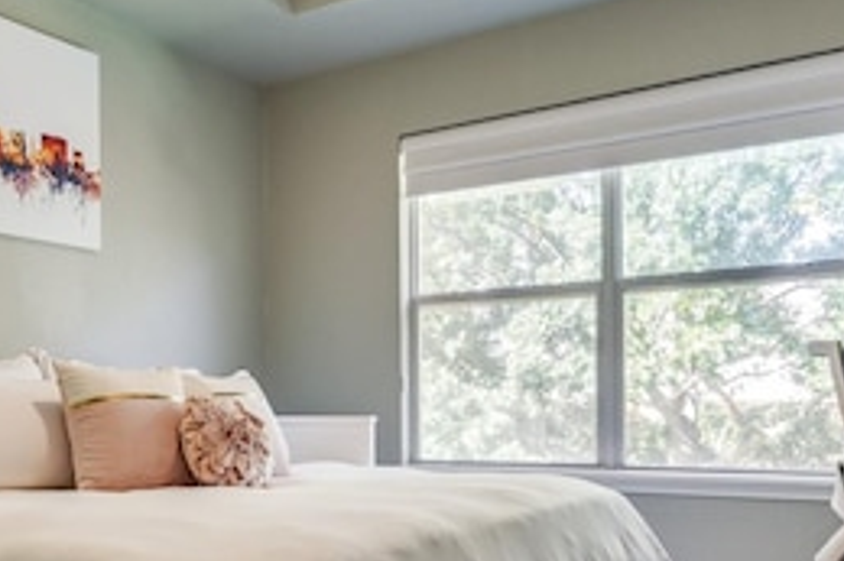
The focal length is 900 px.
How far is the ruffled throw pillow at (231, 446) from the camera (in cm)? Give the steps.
Opposite edges: (178, 440), (270, 440)
Physical size ≈ 25.4 cm
Size in pixels = 270 − 178 = 92 px
Distance from the camera = focal length × physical size / size in pixels = 900 × 25.4 / 92 = 248.5 cm
